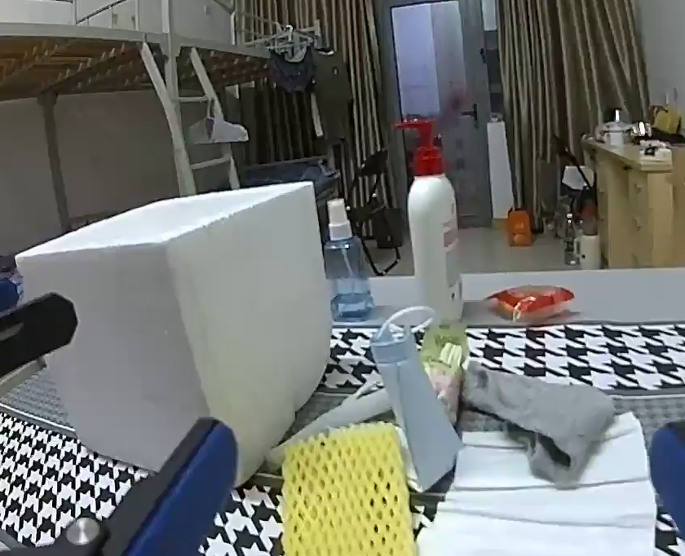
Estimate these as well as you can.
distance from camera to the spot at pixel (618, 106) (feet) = 10
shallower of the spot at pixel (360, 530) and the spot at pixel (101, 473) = spot at pixel (360, 530)
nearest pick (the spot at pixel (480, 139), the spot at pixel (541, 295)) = spot at pixel (541, 295)
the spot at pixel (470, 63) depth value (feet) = 12
